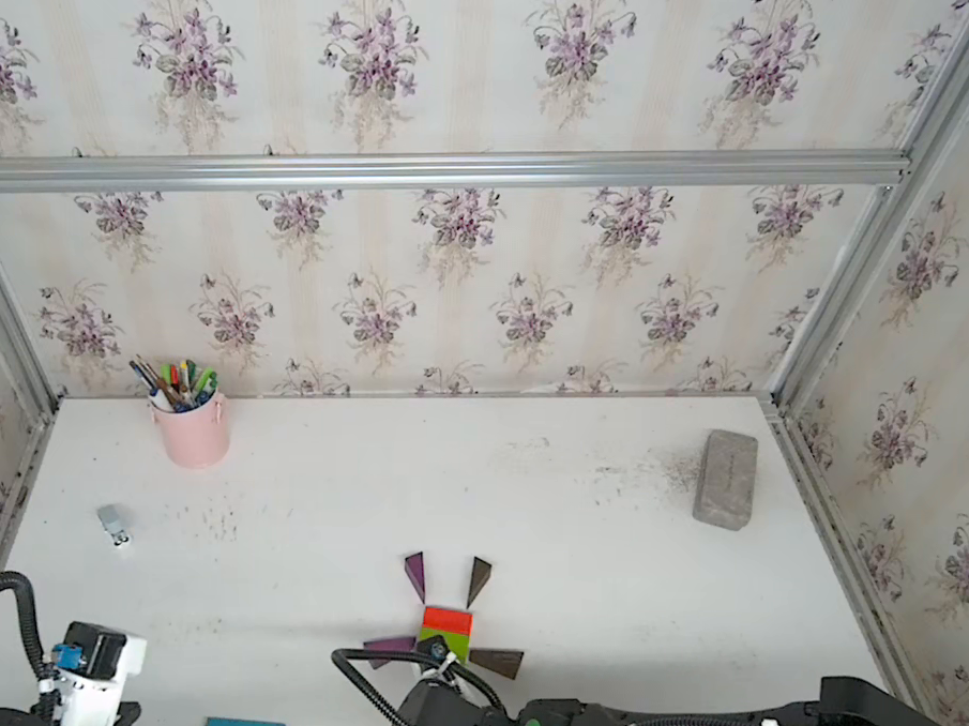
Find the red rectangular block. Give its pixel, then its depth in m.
(436, 619), 0.961 m
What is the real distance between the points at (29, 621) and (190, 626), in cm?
51.4
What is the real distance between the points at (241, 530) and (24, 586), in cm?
63.3
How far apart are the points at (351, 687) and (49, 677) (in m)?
0.240
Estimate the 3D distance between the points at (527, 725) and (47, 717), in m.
0.351
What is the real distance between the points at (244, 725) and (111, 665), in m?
0.399
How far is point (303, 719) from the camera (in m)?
0.912
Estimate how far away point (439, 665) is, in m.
0.741
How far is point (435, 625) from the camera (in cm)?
96.4
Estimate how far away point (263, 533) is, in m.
1.071
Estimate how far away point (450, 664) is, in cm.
73.7
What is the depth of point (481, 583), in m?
0.999
